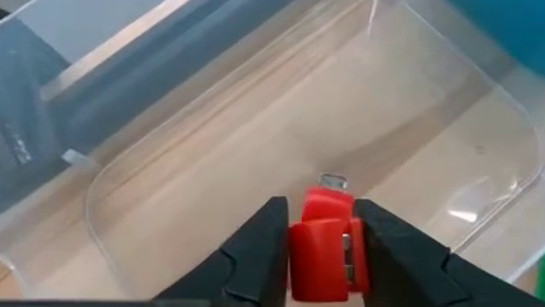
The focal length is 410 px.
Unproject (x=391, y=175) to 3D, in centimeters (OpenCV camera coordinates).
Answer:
(4.9, 0.9, 16.8)

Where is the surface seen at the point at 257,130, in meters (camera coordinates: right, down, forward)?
(-0.006, -0.010, 0.182)

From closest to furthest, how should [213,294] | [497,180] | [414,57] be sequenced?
[213,294], [497,180], [414,57]

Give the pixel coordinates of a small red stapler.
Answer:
[322, 257]

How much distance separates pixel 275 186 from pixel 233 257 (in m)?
0.101

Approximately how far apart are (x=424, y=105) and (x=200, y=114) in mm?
99

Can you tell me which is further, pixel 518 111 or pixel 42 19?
pixel 518 111

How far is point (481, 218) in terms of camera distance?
15.9cm

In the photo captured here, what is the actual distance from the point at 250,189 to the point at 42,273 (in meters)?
0.093

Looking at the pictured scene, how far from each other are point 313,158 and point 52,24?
0.107 meters

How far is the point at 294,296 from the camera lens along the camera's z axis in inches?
3.64

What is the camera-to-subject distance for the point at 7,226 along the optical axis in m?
0.181

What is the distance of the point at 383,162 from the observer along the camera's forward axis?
17.0 centimetres

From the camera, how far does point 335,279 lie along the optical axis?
88 millimetres

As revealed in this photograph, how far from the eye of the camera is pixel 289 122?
0.181 meters

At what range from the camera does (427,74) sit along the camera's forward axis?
0.181 metres

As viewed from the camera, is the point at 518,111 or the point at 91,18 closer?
the point at 91,18

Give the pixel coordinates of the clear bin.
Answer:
[194,163]

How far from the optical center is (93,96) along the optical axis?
0.177 m
